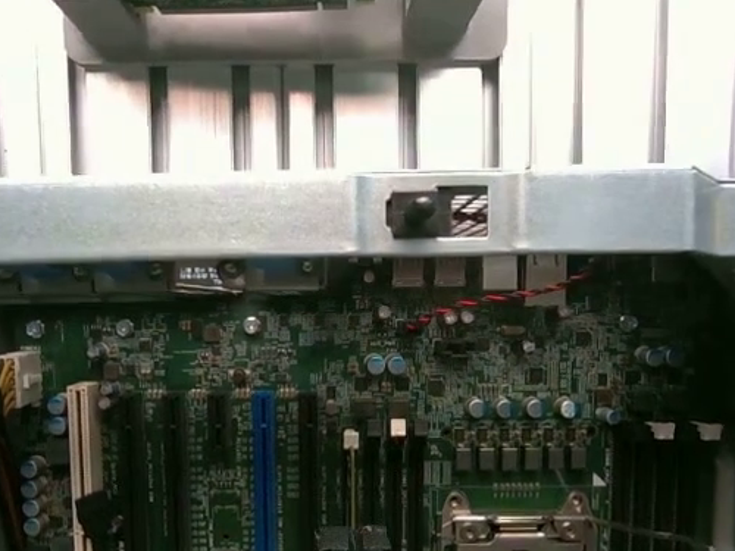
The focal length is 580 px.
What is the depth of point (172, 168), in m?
0.276
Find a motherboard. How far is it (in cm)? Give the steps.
Location: (232, 425)
Endpoints: (21, 469), (614, 433)
Size in the image = sqrt((614 - 21)^2 + (469 - 433)^2) = 594 px
Actual size: about 27.4 cm
Distance = focal length * actual size / size in the image = 580 * 27.4 / 594 = 26.8 cm
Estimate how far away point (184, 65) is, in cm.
27.4
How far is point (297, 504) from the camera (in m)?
0.271
